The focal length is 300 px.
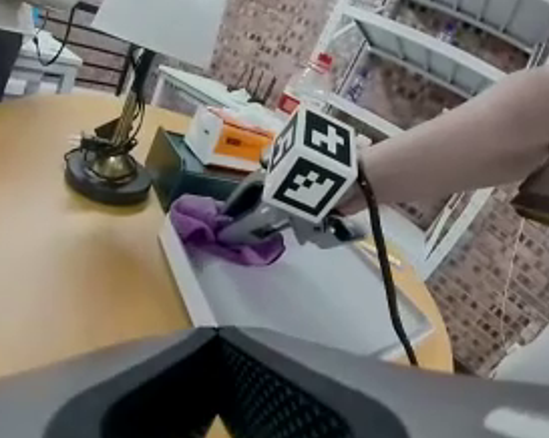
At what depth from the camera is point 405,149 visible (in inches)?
11.17

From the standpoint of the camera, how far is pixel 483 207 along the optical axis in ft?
5.605

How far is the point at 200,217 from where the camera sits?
366 millimetres

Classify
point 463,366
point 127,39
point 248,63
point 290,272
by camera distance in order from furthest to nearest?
point 248,63, point 463,366, point 290,272, point 127,39

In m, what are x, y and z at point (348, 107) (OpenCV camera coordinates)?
(0.355, -0.505, 1.357)

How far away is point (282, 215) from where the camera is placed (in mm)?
310

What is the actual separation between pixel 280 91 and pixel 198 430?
7.495ft

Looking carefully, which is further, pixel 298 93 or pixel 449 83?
pixel 449 83

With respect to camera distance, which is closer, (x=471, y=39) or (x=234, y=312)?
(x=234, y=312)

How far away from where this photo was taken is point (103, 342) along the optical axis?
8.59 inches

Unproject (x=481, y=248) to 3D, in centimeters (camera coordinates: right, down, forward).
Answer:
(124.8, 19.4, 174.1)

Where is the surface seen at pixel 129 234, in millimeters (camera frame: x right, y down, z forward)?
(-175, 21, 344)

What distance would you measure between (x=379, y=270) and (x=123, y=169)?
1.572ft

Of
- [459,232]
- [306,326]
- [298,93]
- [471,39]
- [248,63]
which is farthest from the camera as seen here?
[248,63]

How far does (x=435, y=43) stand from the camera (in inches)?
44.09

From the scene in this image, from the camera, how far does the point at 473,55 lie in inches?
60.58

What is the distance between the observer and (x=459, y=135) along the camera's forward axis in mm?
253

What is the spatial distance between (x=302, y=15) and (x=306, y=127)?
222.3 centimetres

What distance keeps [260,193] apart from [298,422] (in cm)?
32.0

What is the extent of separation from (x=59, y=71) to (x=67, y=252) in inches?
41.73

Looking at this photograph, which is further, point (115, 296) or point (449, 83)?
point (449, 83)

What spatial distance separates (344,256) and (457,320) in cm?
173.4

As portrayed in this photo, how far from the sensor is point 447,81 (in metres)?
1.584
